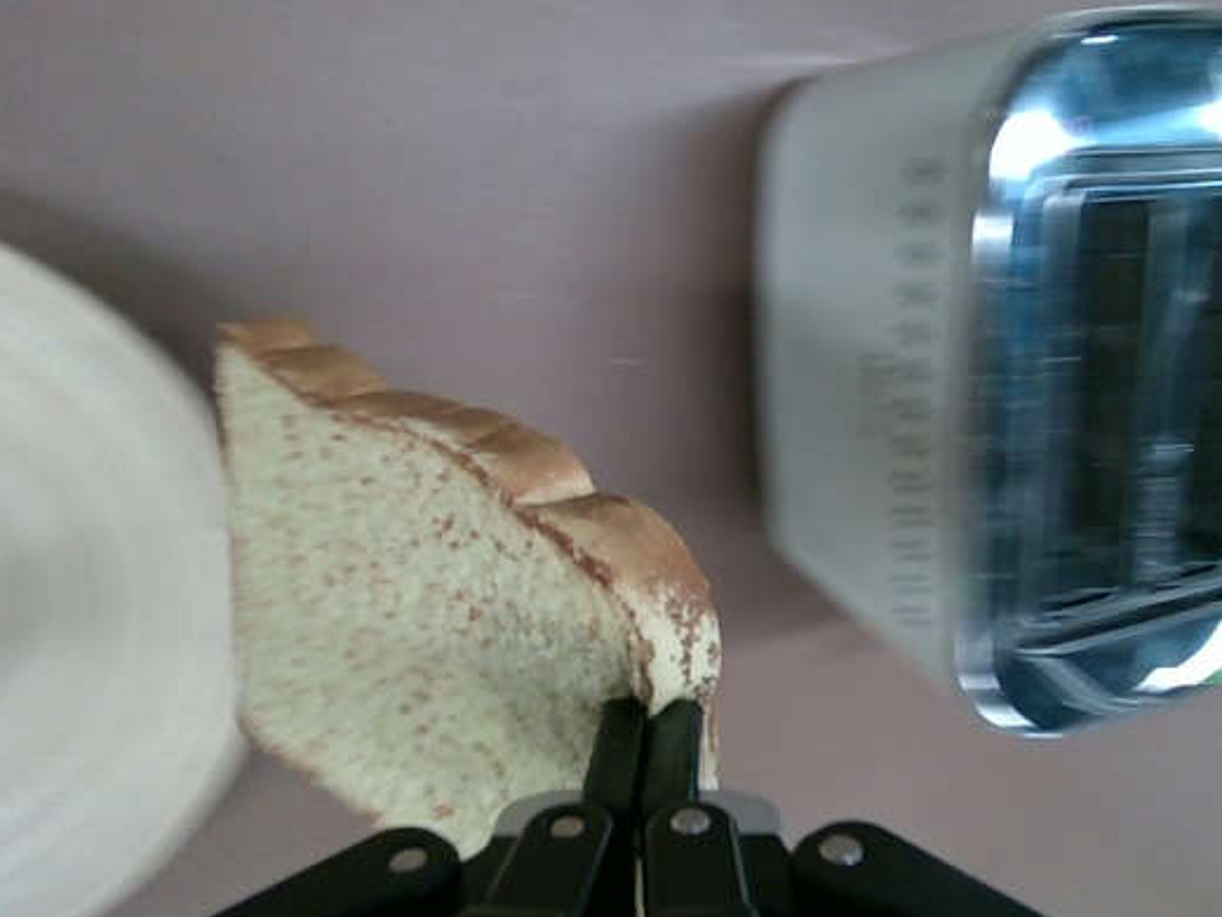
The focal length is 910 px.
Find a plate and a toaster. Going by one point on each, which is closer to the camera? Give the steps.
Plate: pixel (97, 741), depth ≈ 35.2 cm
Toaster: pixel (1051, 266), depth ≈ 27.5 cm
Comparison: 27.5 < 35.2
Closer: toaster
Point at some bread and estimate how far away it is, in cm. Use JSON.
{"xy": [447, 600], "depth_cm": 17.7}
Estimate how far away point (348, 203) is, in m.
0.36
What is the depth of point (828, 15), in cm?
41.6
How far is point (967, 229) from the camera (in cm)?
27.3
